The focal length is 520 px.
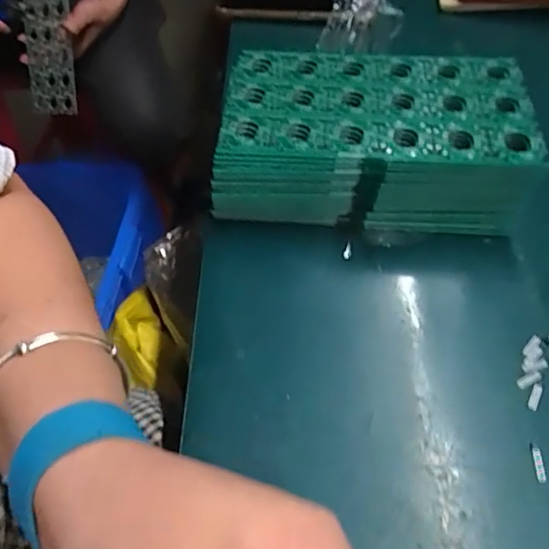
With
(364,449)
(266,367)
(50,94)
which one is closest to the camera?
(364,449)

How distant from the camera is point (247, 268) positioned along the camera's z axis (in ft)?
1.153

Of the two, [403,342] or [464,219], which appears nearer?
[403,342]

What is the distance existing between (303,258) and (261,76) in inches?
5.50

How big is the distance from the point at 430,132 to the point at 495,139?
0.041m

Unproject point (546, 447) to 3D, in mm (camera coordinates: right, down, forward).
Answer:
(139, 88, 267)

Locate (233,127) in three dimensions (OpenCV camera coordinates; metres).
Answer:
(-0.027, -0.097, 0.345)

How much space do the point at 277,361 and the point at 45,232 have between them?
0.150m

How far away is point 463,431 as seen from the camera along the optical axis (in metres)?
0.274

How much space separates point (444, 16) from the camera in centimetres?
57.2

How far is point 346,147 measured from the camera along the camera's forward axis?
1.070 feet

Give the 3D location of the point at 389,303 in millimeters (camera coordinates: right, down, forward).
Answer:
(70, 18, 321)

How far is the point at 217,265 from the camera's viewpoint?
350 millimetres

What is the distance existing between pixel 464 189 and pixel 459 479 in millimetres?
176

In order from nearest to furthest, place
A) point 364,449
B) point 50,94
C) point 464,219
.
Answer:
point 364,449 → point 464,219 → point 50,94

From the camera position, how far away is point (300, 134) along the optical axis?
341 mm

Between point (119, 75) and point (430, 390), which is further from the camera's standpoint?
point (119, 75)

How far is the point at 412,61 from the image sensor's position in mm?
391

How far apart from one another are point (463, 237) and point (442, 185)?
0.043 meters

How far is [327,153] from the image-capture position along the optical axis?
0.327m

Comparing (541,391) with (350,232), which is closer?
(541,391)

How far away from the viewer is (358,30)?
53.4cm
